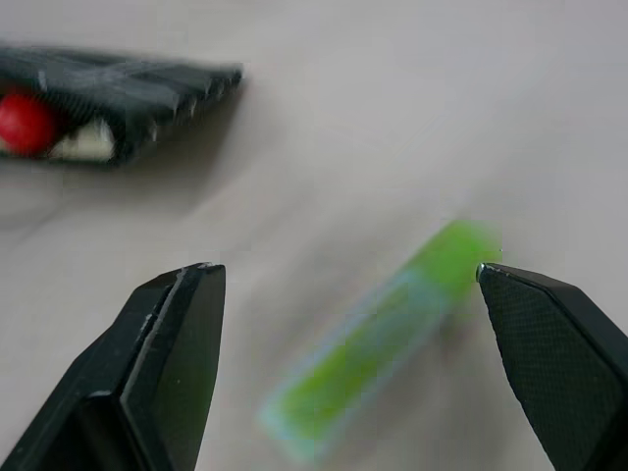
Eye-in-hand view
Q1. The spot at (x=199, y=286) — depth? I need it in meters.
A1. 0.076 meters.

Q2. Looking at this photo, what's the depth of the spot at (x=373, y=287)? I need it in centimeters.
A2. 14.5 centimeters.

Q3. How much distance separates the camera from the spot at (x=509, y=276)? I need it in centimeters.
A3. 8.7 centimeters.

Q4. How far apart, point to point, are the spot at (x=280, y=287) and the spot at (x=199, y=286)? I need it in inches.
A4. 2.8 inches.

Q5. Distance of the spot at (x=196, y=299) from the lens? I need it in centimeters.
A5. 7.4 centimeters.

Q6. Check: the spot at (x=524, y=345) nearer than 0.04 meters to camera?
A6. No.

